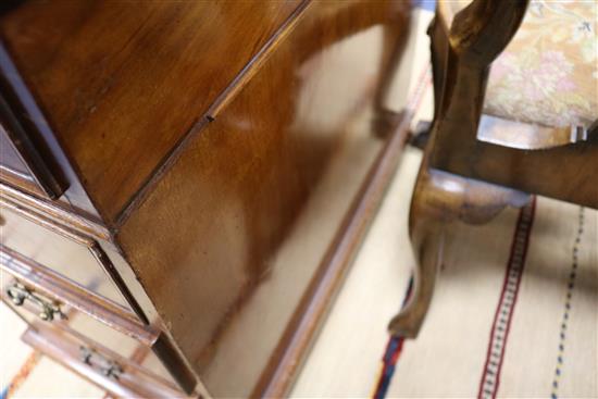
Give me the depth of the brass drawer handle at (35, 298). Tell me briefly.
About 1.023 m from the camera.
What's the distance from my viewpoint to the chair foot at (432, 231)? Tell me briefly.
The camera is 1.169 m from the chair foot at (432, 231).
